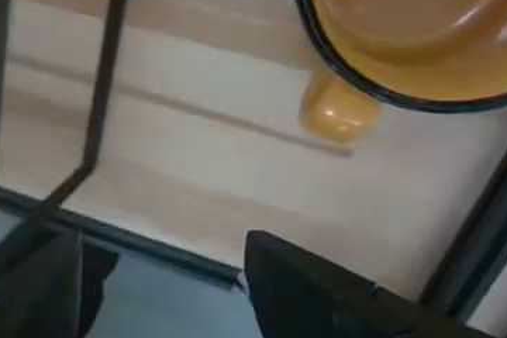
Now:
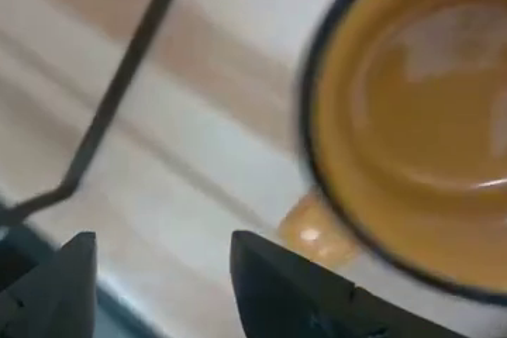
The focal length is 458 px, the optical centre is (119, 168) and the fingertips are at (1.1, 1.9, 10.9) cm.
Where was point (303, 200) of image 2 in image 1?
[308, 93]
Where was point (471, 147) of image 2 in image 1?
[426, 2]
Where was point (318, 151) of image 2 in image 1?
[330, 43]
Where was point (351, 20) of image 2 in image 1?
out of view
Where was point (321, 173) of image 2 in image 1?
[337, 56]
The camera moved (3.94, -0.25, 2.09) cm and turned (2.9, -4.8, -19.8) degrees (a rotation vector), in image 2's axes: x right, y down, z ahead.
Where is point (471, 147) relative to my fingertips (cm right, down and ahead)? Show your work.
Match in image 1: (426, 2)
Lens distortion: small
Corrected for the turn = (426, 2) rotated by (-2.9, 4.8, 19.8) degrees = (518, 143)
Shift in x = 518 − 471 = 47 px
Pixels from centre = 518 − 119 = 399 px
Depth = (focal length × move right − pixels from centre × move ahead) ÷ shift = (458 × 3.94 − 399 × 2.09) ÷ 47 = (1804.52 − 833.91) ÷ 47 = 970.61 ÷ 47 = 20.7 cm
Right of the camera ≈ 16.1 cm
Down from the camera ≈ -1.0 cm
From the fingertips = (right, down, depth) − fingertips = (16.1, -1.0, 20.7) − (1.1, 1.9, 10.9) = (15.0, -2.9, 9.8) cm
Would closing now pinch that exact spot? no
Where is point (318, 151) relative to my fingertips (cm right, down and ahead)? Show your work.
Match in image 1: (330, 43)
Lens distortion: small
Corrected for the turn = (330, 43) rotated by (-2.9, 4.8, 19.8) degrees = (403, 150)
Shift in x = 403 − 318 = 85 px
Pixels from centre = 403 − 119 = 284 px
Depth = (focal length × move right − pixels from centre × move ahead) ÷ shift = (458 × 3.94 − 284 × 2.09) ÷ 85 = (1804.52 − 593.56) ÷ 85 = 1210.96 ÷ 85 = 14.2 cm
Right of the camera = (x − centre x) × depth ÷ focal length = (318 − 119) × 14.2 ÷ 458 = 6.2 cm
Down from the camera = (y − centre y) × depth ÷ focal length = (151 − 168) × 14.2 ÷ 458 = -0.5 cm
From the fingertips = (right, down, depth) − fingertips = (6.2, -0.5, 14.2) − (1.1, 1.9, 10.9) = (5.1, -2.4, 3.3) cm
Would closing now pinch that exact spot? no
